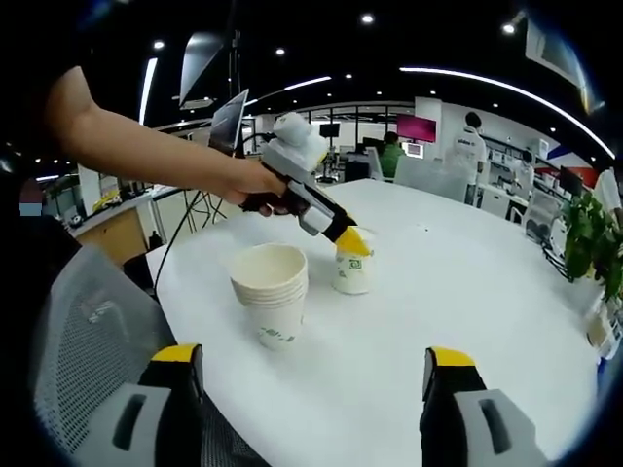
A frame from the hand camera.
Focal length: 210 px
From the viewpoint of this photo, point (177, 302) is 0.28 meters away.
The 3D distance between point (200, 125) and point (378, 93) comes to 5.05 meters.
Straight-line distance, point (179, 328) to point (441, 140): 5.45 meters.
The distance from the camera to point (179, 328) is 0.24 meters.
Comparing point (200, 125) and point (198, 236), the more distant object is point (200, 125).
The estimated depth of point (205, 108) from the camera is 4.17 meters.
Between point (177, 302) and point (198, 236), the distance is 0.26 meters.
From where the picture was taken, point (378, 93) is about 4.00 meters away.
